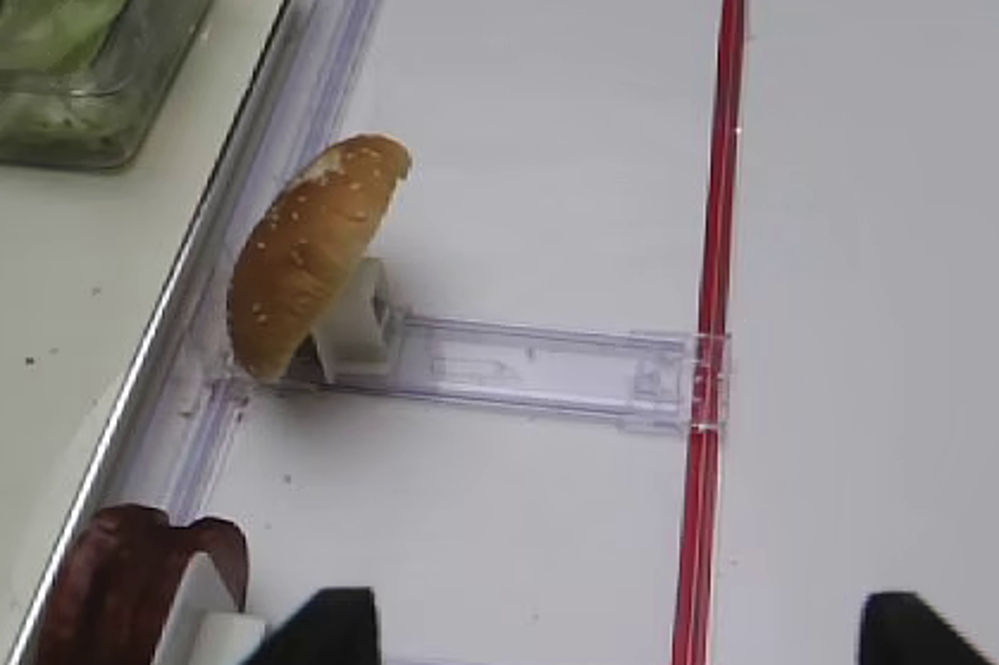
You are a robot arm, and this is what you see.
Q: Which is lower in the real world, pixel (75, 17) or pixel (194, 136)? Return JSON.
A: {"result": "pixel (194, 136)"}
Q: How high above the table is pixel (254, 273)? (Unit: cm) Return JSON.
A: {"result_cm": 6.3}
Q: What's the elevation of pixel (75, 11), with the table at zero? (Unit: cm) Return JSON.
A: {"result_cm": 4.4}
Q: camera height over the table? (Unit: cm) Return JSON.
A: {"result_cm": 33.6}
